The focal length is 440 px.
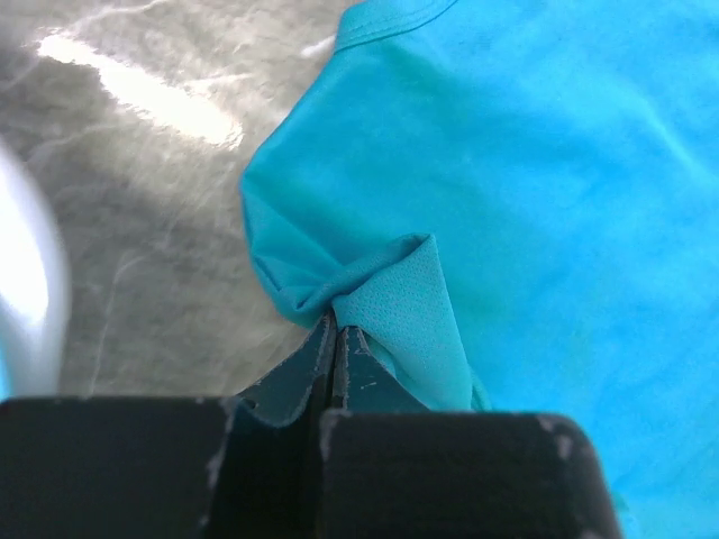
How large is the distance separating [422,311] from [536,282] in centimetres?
10.0

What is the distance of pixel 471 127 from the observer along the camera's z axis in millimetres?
197

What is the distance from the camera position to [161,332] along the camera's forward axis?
17.8 centimetres

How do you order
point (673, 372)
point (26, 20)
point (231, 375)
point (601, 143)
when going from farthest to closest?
point (673, 372)
point (601, 143)
point (231, 375)
point (26, 20)

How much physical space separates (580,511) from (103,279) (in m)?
0.179

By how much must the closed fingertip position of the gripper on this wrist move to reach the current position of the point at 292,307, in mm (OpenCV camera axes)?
(-19, -4, 22)

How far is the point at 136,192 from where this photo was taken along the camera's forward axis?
0.541 ft

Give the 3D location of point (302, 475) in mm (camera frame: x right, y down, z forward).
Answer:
(-7, 25, 55)

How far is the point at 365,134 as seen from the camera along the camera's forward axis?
0.606 feet

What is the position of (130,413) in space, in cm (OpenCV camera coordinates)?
(-1.7, 1.1, 3.3)

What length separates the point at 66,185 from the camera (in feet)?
0.517

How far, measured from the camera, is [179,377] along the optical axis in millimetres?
184

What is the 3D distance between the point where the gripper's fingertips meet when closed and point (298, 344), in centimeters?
5.4

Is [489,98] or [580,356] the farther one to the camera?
[580,356]

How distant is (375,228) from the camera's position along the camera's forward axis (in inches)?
7.65

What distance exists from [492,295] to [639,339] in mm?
110

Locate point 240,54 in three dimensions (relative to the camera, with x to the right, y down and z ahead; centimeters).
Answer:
(-4.4, -8.3, 16.6)

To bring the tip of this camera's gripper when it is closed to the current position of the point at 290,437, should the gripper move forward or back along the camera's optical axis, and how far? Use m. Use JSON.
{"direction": "back", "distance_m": 0.104}

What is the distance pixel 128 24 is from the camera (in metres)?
0.153

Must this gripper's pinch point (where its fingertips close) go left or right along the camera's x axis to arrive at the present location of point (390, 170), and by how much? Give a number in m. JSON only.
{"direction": "right", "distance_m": 0.020}

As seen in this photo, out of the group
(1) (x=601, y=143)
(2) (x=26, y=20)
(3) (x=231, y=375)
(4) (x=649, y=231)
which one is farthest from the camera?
(4) (x=649, y=231)

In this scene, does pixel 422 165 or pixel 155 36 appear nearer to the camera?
pixel 155 36

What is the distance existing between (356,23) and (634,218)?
0.579 feet

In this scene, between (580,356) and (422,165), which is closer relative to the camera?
(422,165)

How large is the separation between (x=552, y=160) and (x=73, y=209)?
208 millimetres

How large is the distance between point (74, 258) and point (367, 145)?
0.123 meters

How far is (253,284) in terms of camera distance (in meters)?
0.185
